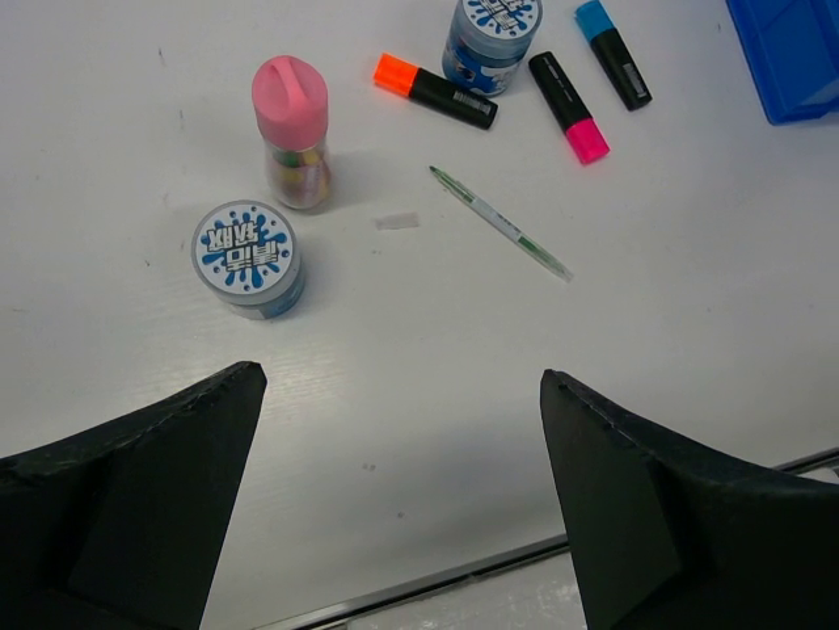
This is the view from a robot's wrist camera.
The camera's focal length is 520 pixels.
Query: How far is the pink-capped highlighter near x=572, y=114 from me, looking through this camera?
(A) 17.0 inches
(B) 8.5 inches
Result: A
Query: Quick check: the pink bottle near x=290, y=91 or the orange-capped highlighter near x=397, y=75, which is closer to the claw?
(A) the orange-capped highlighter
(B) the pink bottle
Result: B
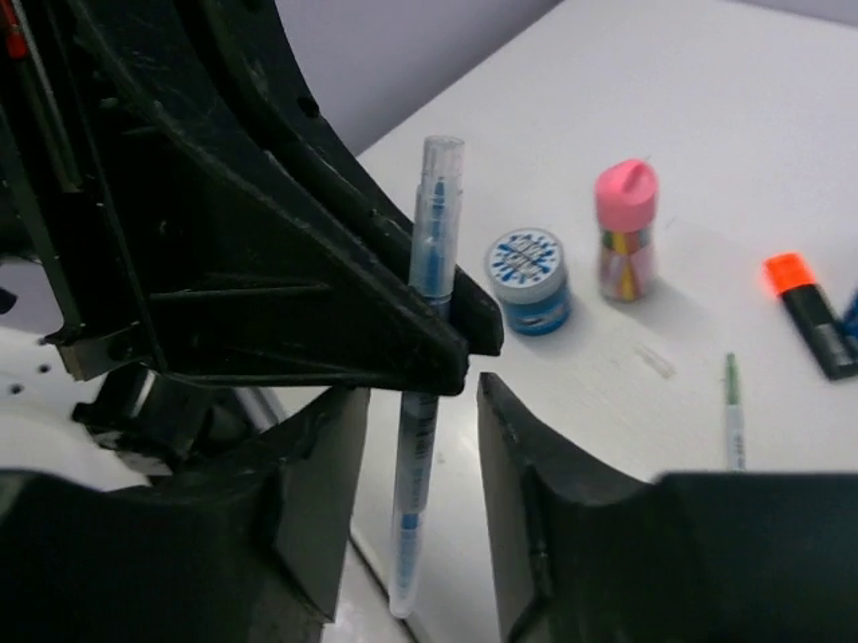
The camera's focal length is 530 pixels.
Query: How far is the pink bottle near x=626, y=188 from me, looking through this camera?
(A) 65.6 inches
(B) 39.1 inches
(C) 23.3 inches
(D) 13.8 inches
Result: D
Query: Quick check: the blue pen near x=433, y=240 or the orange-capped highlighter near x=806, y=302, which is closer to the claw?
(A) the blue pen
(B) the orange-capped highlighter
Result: A
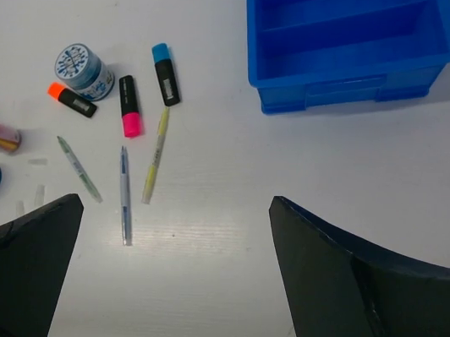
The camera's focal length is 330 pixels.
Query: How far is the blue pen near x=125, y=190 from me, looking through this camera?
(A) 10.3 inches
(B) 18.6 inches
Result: B
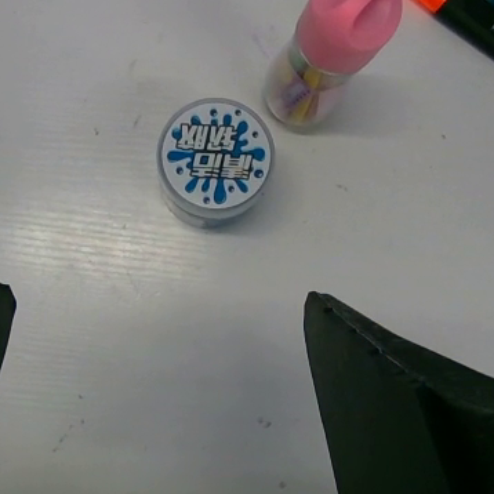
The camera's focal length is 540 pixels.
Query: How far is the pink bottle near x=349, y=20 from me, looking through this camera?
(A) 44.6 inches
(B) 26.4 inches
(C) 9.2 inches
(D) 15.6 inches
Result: C
